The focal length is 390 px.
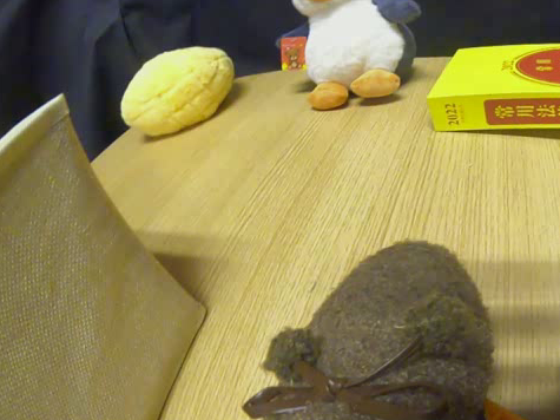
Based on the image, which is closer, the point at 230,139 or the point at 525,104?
the point at 525,104

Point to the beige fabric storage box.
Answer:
(45, 341)

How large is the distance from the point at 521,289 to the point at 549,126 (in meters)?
0.189

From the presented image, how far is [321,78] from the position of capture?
1.439 ft

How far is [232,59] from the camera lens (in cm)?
84.6

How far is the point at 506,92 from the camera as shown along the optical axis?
0.274 metres

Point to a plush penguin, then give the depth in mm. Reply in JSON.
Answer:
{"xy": [350, 35], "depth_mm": 400}

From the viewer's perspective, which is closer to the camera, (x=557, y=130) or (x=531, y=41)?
(x=557, y=130)

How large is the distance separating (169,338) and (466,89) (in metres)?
0.325

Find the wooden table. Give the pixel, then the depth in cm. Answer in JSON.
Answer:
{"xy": [515, 201], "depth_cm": 23.3}

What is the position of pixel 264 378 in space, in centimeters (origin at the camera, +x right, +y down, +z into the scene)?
(-1.7, 10.7, 20.6)

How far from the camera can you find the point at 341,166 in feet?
1.123

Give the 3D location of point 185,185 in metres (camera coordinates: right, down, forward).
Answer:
(-0.107, -0.031, 0.422)

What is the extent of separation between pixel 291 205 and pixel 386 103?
0.645ft

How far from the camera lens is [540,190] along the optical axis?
232 mm

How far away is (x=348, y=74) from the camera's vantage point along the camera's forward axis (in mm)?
418

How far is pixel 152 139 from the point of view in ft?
1.937

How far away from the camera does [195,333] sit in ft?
0.813

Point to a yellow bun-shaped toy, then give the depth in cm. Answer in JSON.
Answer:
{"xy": [176, 89], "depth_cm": 50.2}

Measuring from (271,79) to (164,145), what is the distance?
220 millimetres

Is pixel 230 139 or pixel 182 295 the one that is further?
pixel 230 139
